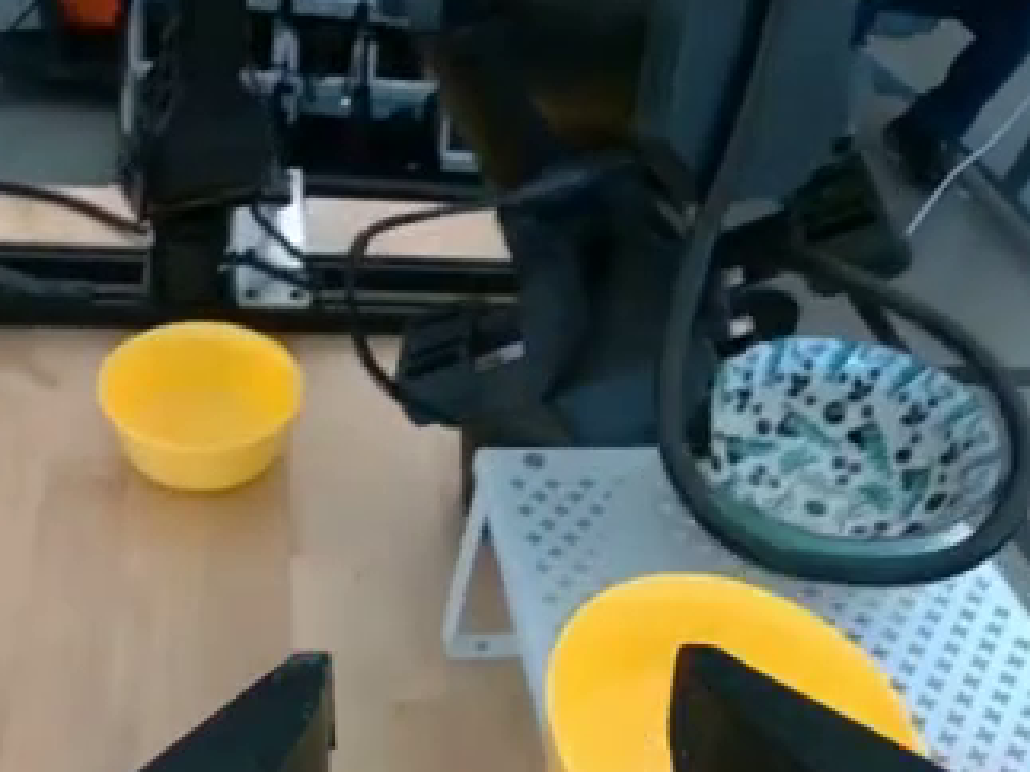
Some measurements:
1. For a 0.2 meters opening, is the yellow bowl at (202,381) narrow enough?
yes
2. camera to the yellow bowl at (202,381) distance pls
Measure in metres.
The depth is 0.655 meters.
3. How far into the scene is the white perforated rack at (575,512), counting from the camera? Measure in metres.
It's about 0.444 meters away.
